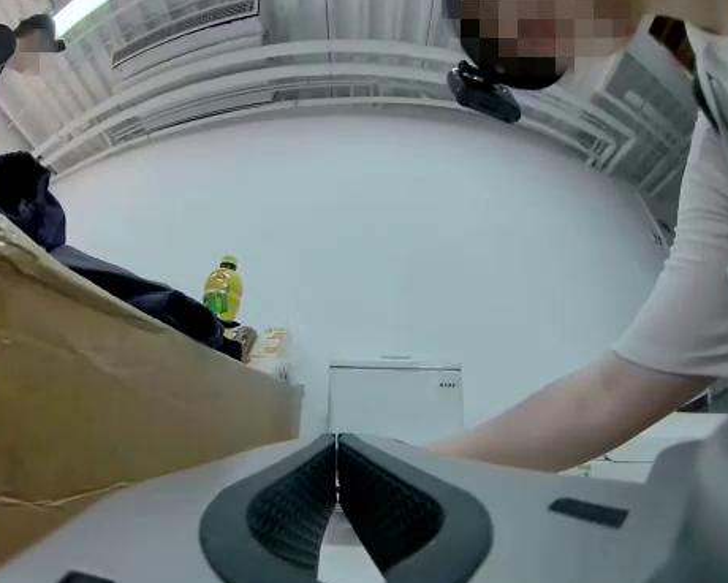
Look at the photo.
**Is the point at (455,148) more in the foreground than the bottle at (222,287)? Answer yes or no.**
No

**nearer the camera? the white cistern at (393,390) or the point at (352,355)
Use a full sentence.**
Depth-wise, of the white cistern at (393,390) and the point at (352,355), the nearer is the white cistern at (393,390).

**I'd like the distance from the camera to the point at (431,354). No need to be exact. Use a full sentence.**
The point at (431,354) sits 84 cm from the camera.

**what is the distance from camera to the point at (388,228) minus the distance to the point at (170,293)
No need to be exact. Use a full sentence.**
The depth of the point at (388,228) minus the depth of the point at (170,293) comes out to 93 cm.

